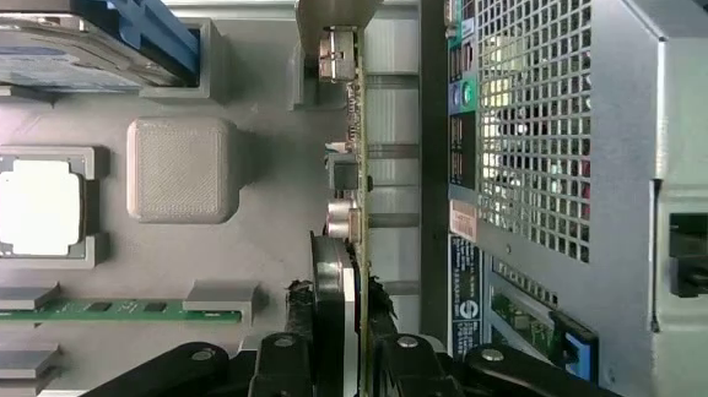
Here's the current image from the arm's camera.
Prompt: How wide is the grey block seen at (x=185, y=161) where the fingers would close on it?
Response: That'd be about 3.2 cm.

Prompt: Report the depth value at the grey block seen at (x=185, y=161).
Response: That's 12.8 cm.

